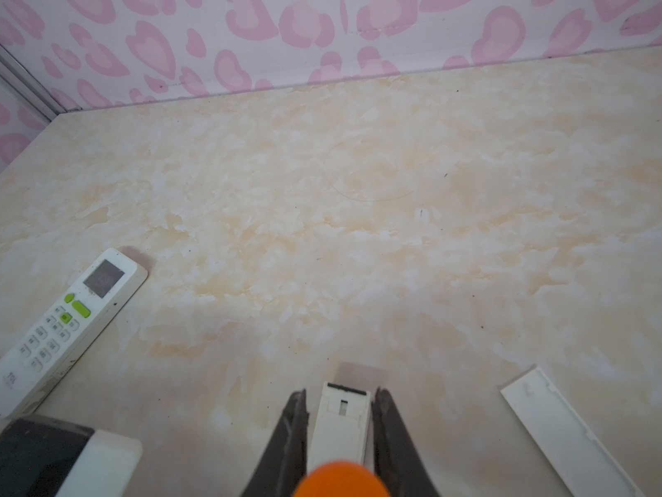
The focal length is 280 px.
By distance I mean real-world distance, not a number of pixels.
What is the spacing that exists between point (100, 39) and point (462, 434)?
658 mm

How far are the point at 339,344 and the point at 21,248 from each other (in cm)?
40.9

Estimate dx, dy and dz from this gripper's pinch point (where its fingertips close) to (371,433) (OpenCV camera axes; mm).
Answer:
(24, 57, 78)

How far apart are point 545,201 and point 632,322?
9.9 centimetres

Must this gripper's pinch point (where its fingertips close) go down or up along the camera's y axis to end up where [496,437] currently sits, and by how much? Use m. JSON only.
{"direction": "down", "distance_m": 0.053}

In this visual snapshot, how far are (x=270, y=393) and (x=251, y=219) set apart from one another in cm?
15.8

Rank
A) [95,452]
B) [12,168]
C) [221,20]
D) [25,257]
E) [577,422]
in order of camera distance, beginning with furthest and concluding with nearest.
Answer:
1. [12,168]
2. [221,20]
3. [25,257]
4. [577,422]
5. [95,452]

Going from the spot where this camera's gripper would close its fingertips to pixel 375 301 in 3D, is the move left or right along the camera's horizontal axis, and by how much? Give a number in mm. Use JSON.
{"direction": "right", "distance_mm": 34}

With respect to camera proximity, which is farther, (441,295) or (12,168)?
(12,168)

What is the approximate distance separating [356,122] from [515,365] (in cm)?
27.9

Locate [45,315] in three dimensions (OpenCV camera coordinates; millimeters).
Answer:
(-260, 57, 259)

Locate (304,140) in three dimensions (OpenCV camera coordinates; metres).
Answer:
(-0.032, -0.122, 0.337)

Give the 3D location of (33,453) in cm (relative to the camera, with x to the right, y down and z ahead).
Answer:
(-10.5, 6.7, 10.0)

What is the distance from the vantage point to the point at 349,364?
0.646ft

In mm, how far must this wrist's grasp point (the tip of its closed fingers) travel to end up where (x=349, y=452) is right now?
85

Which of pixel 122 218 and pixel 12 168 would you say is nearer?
pixel 122 218

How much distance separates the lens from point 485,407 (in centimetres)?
16.8

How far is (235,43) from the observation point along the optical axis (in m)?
0.409

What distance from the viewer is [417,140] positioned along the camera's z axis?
0.972 feet

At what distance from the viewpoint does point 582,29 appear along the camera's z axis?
1.050ft

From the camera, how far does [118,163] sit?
0.395 metres

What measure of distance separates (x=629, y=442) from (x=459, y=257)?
131 millimetres

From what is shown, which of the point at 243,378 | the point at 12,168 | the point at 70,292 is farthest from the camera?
the point at 12,168

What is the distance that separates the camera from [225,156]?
1.159 feet

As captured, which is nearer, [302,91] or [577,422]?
[577,422]

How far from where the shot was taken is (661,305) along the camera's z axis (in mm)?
174

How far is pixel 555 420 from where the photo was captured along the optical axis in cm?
15.6
